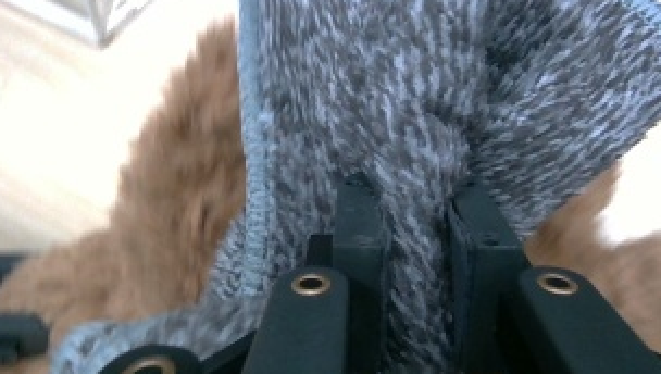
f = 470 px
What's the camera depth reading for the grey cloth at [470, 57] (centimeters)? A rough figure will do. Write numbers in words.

Nine centimetres

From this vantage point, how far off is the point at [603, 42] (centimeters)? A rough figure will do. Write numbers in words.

Nine centimetres

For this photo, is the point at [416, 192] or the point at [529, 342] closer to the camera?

The point at [529, 342]

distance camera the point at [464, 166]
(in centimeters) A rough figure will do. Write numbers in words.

Nine centimetres

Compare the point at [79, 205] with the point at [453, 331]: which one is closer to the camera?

The point at [453, 331]

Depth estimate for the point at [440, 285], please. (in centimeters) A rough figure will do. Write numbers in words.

Nine centimetres

